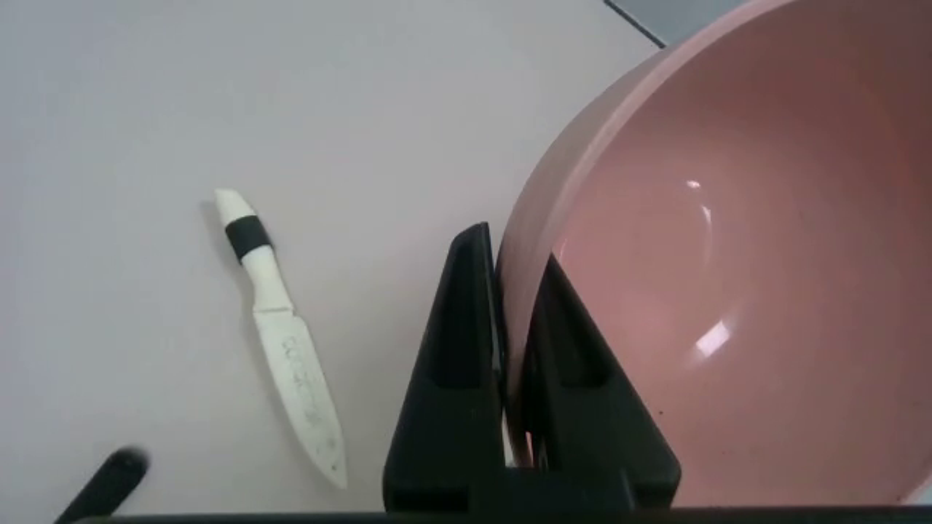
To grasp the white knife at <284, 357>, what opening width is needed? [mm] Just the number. 28
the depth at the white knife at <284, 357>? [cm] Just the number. 28.3
